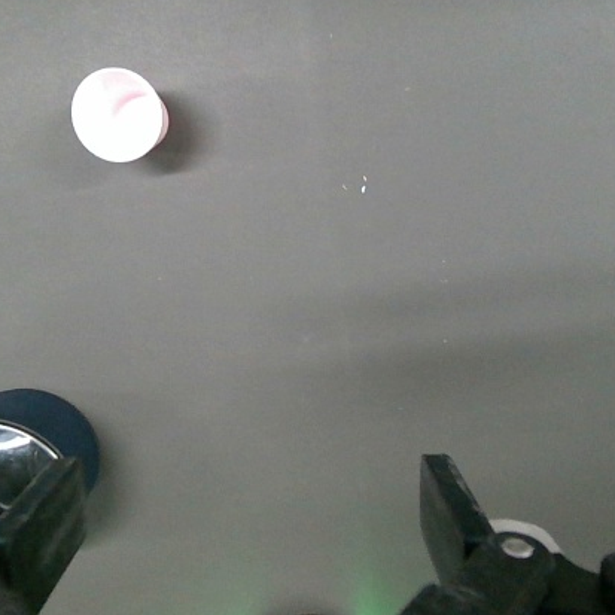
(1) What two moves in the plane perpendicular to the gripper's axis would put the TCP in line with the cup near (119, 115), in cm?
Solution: Left: 14.0 centimeters, up: 17.2 centimeters
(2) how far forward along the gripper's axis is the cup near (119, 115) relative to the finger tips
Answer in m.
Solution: 0.356 meters
